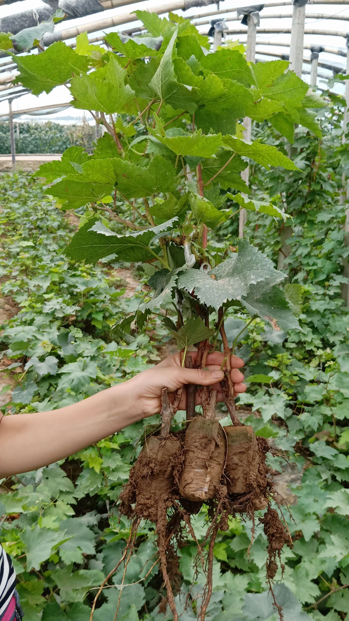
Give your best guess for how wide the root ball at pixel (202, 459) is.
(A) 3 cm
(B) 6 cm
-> (B) 6 cm
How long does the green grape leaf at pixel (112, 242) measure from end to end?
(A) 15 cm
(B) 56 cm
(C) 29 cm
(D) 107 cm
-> (A) 15 cm
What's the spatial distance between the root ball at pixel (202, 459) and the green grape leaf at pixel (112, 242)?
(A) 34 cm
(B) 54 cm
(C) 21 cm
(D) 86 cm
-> (A) 34 cm
